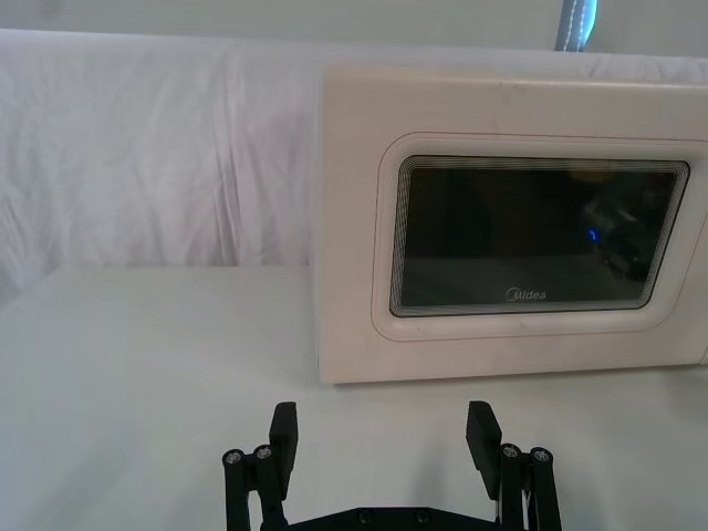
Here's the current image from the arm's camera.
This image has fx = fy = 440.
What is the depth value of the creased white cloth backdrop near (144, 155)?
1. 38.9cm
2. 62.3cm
2
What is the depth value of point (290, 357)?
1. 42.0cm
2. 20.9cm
1
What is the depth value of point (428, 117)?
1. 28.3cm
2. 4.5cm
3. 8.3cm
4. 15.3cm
1
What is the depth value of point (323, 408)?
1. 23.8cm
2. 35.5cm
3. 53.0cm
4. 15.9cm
2
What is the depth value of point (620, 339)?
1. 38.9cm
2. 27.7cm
1
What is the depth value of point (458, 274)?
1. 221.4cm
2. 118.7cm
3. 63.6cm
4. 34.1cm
4
